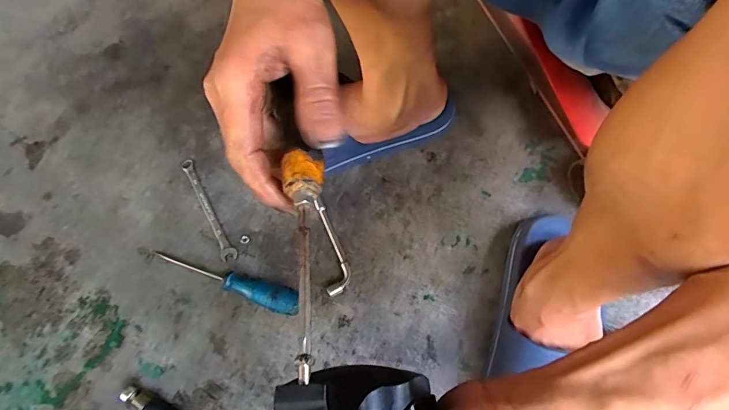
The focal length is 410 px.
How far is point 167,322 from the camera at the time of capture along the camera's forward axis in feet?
1.582

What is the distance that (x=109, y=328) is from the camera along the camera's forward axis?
1.574 ft

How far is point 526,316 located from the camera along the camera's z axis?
1.258ft

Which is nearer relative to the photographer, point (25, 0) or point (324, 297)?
point (324, 297)

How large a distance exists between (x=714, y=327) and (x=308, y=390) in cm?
17.6

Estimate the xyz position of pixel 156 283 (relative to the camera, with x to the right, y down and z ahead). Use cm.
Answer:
(-25.1, 9.5, 49.9)

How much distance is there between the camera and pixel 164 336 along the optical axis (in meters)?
0.475

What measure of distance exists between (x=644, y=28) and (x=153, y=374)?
539mm

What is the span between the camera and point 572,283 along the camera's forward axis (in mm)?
323

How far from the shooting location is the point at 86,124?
0.584m

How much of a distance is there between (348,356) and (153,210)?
1.008 feet

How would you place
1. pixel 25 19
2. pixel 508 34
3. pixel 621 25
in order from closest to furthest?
pixel 621 25 → pixel 508 34 → pixel 25 19

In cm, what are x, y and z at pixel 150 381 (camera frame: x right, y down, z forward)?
(-23.7, 19.6, 45.9)

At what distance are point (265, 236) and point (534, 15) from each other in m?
0.388

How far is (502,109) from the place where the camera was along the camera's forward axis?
1.808 feet

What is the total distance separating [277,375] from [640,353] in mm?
370

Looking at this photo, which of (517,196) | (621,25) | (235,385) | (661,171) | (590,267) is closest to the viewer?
(661,171)

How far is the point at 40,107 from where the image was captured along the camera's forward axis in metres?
0.590

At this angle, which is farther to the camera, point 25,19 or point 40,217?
point 25,19

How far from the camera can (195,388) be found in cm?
45.3

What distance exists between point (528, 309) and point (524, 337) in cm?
2.9

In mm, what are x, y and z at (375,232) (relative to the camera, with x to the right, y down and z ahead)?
(13, 33, 505)

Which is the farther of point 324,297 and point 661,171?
point 324,297
